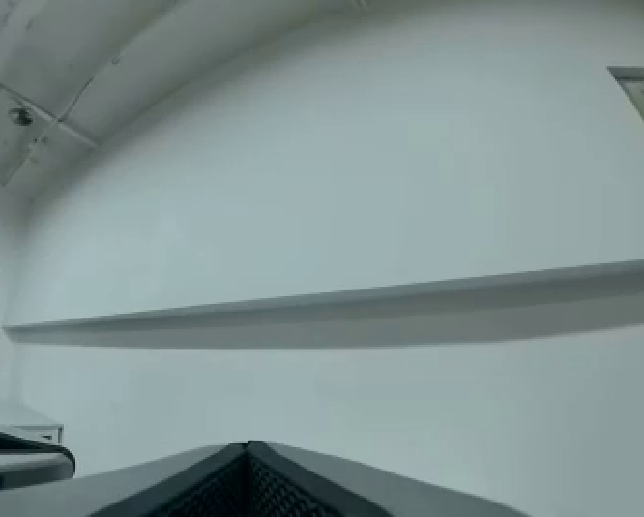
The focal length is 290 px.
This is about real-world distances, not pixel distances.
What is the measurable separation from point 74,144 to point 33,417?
240.7cm

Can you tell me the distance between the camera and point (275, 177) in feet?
3.74

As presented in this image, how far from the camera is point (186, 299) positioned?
3.496 feet

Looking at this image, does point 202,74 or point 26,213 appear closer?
point 202,74

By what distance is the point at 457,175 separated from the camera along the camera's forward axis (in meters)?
0.90

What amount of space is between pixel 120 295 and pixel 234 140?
960 millimetres

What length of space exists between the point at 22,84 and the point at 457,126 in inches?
117.30

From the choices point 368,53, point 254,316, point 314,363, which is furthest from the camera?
point 368,53

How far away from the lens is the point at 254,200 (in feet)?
3.72

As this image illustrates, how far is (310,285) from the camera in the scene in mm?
912

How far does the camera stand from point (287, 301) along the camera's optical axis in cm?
97.5

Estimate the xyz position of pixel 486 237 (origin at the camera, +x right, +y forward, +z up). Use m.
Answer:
(0.460, 0.806, 0.067)

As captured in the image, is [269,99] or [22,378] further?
[22,378]

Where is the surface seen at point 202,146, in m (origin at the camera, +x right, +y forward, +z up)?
(-0.598, 1.414, 0.604)

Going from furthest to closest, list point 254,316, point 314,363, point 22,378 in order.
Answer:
point 22,378 → point 254,316 → point 314,363

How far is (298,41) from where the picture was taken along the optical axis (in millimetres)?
1495

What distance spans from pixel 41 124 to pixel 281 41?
2.24 metres

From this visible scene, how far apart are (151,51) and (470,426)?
2504 mm

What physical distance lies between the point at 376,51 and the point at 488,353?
1.30 m

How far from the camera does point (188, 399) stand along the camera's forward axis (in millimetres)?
1070

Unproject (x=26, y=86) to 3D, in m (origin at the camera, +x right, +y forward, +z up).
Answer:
(-2.246, 1.482, 1.544)

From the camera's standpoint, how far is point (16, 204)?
2.40 metres
